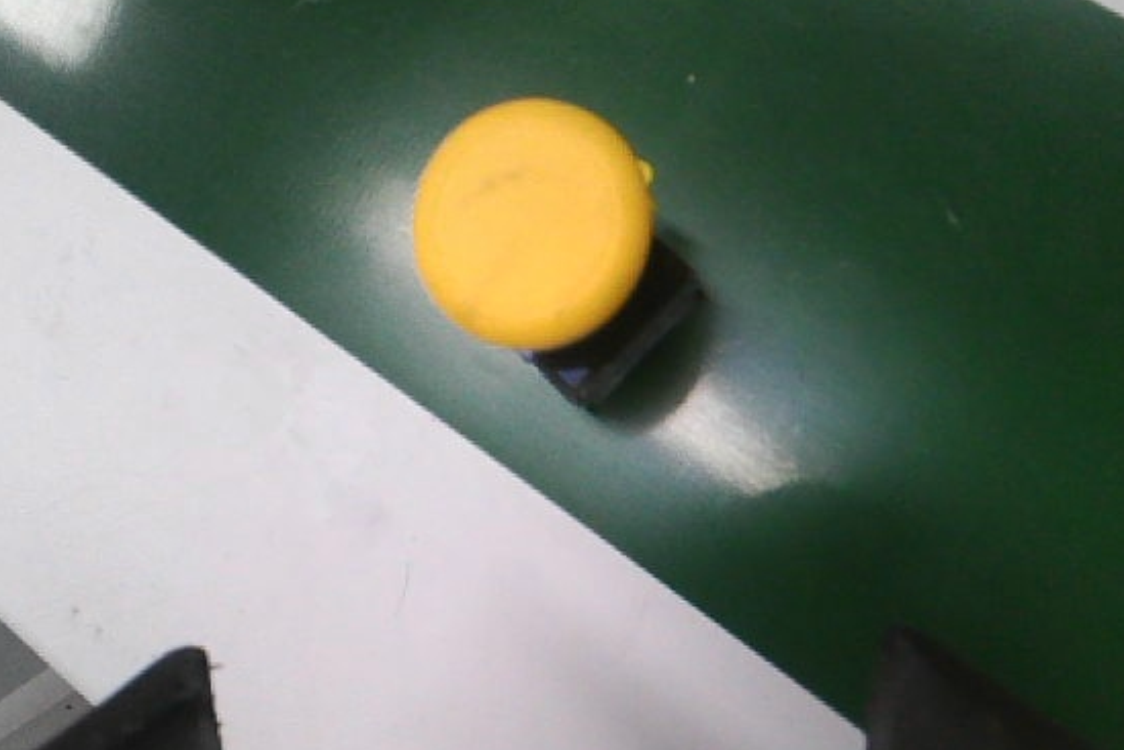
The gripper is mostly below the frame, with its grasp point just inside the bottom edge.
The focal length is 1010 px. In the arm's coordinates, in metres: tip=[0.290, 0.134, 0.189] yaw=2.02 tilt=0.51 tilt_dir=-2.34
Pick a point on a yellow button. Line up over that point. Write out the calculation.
Yellow button: at (533, 214)
Where the gripper would land: (678, 624)
Error right in the picture: about -0.008 m
Error up in the picture: about 0.069 m
Picture right, in the arm's axes = (cos(yaw), sin(yaw)) = (cos(2.02), sin(2.02)) = (-0.434, 0.901)
Picture up, in the arm's axes = (-sin(yaw), cos(yaw)) = (-0.901, -0.434)
Move = error right * picture right + error up * picture up = -0.008 * (-0.434, 0.901) + 0.069 * (-0.901, -0.434) = (-0.059, -0.037) m
Target = tip + move = (0.290, 0.134) + (-0.059, -0.037) = (0.231, 0.097) m
Distance to move = sqrt((-0.059)^2 + (-0.037)^2) = 0.070 m
Lined up to begin with (within 0.02 m)? 0.070 >= 0.02, so no
